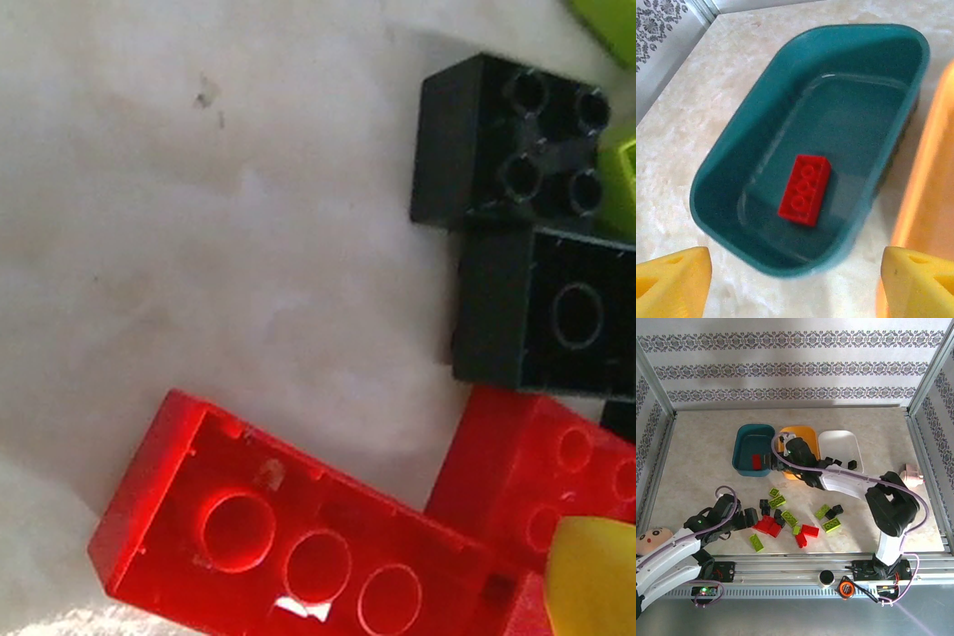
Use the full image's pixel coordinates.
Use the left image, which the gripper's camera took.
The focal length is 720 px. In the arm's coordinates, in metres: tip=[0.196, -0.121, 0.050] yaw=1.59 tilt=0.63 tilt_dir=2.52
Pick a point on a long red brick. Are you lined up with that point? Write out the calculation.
Long red brick: pixel (306, 565)
Spot straight below the gripper: (198, 508)
Offset right in the picture ≈ 0.022 m
Offset up in the picture ≈ -0.012 m
Picture right, in the arm's axes = (cos(yaw), sin(yaw)) = (cos(1.59), sin(1.59)) = (-0.019, 1.000)
Picture up, in the arm's axes = (-sin(yaw), cos(yaw)) = (-1.000, -0.019)
Move = offset right × picture right + offset up × picture up = 0.022 × (-0.019, 1.000) + (-0.012) × (-1.000, -0.019) = (0.012, 0.022) m
New position = tip + move = (0.196, -0.121) + (0.012, 0.022) = (0.208, -0.099) m
Length of the move = √(0.012² + 0.022²) = 0.025 m
Lined up (within 0.02 m)? 0.025 ≥ 0.02, so no
